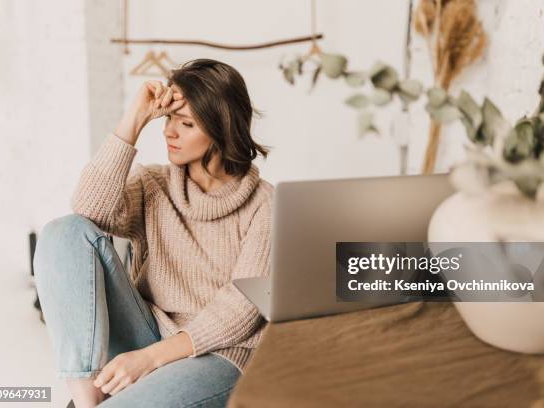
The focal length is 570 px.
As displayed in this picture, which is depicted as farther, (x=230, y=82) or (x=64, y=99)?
(x=64, y=99)

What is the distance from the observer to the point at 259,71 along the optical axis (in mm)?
2585

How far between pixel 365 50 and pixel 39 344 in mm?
1738

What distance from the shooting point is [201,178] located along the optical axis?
4.50ft

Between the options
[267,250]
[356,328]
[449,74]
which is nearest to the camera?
[356,328]

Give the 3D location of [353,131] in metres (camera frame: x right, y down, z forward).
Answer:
(0.36, -0.32, 2.56)

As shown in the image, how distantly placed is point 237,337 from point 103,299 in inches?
10.7

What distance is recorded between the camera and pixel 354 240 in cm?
70

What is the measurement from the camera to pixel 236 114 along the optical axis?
1.34 meters

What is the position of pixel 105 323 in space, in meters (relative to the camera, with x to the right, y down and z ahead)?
(-0.32, 0.23, 1.10)

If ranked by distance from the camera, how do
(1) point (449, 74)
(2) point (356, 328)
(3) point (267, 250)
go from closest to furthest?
(2) point (356, 328), (3) point (267, 250), (1) point (449, 74)

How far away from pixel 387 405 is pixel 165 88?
990mm

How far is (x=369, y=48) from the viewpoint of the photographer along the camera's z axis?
8.09ft

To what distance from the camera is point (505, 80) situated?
180 cm

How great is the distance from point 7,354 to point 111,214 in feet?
3.41

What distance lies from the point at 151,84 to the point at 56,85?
128 cm

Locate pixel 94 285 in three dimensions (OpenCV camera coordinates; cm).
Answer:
(-34, 15, 110)

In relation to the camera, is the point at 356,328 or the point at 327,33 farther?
the point at 327,33

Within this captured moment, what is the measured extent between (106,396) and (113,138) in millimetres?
531

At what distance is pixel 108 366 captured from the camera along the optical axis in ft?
3.53

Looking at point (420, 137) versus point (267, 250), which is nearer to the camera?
point (267, 250)

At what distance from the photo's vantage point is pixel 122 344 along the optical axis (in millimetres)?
1231

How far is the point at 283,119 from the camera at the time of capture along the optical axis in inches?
102
